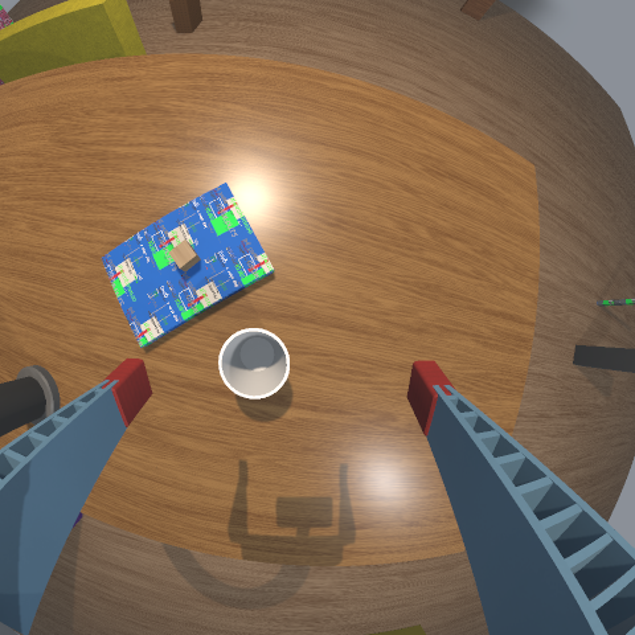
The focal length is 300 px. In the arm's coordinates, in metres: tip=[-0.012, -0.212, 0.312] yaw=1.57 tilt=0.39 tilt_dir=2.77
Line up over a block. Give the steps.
Block: pixel (184, 255)
Where the gripper would land: (269, 340)
Gap right in the image ≈ -0.094 m
Gap up in the image ≈ 0.093 m
Image right, in the arm's axes = (cos(yaw), sin(yaw)) = (cos(1.57), sin(1.57)) = (0.001, 1.000)
Image up, in the arm's axes = (-sin(yaw), cos(yaw)) = (-1.000, 0.001)
Move = gap right × image right + gap up × image up = -0.094 × (0.001, 1.000) + 0.093 × (-1.000, 0.001) = (-0.093, -0.094) m
New position = tip + move = (-0.012, -0.212) + (-0.093, -0.094) = (-0.105, -0.306) m
Length of the move = √((-0.093)² + (-0.094)²) = 0.132 m
Lined up to begin with (within 0.02 m)? 0.132 ≥ 0.02, so no
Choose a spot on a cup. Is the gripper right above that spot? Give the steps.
Cup: pixel (254, 363)
Where the gripper would land: (269, 340)
Gap right in the image ≈ -0.018 m
Gap up in the image ≈ -0.029 m
Image right, in the arm's axes = (cos(yaw), sin(yaw)) = (cos(1.57), sin(1.57)) = (0.001, 1.000)
Image up, in the arm's axes = (-sin(yaw), cos(yaw)) = (-1.000, 0.001)
Move = gap right × image right + gap up × image up = -0.018 × (0.001, 1.000) + (-0.029) × (-1.000, 0.001) = (0.029, -0.018) m
New position = tip + move = (-0.012, -0.212) + (0.029, -0.018) = (0.017, -0.230) m
Length of the move = √(0.029² + (-0.018)²) = 0.034 m
Lined up (within 0.02 m)? 0.034 ≥ 0.02, so no
